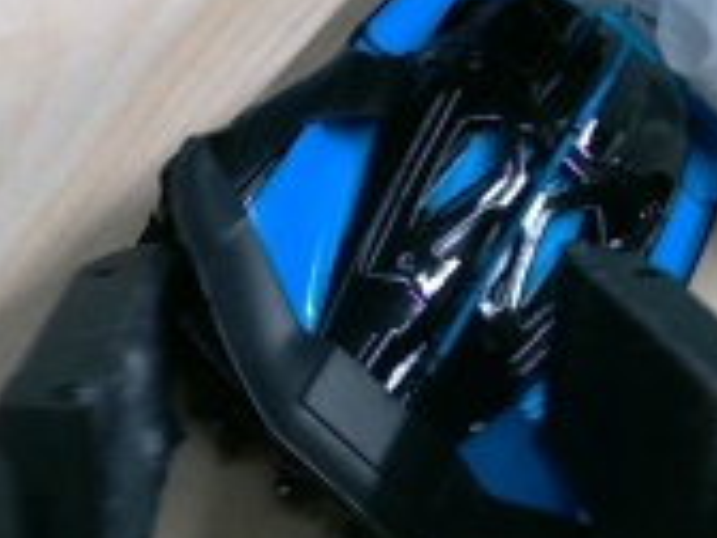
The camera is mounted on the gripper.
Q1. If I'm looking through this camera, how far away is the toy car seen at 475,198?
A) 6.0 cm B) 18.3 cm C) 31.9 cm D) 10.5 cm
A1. D

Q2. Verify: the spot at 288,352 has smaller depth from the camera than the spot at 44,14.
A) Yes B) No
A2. A

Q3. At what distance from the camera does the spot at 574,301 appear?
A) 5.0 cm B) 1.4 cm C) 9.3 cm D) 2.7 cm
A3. C

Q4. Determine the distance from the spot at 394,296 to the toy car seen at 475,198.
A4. 1.6 cm

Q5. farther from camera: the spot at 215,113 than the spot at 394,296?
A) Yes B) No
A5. A

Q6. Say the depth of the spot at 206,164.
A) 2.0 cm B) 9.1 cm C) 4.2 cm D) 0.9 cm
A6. B

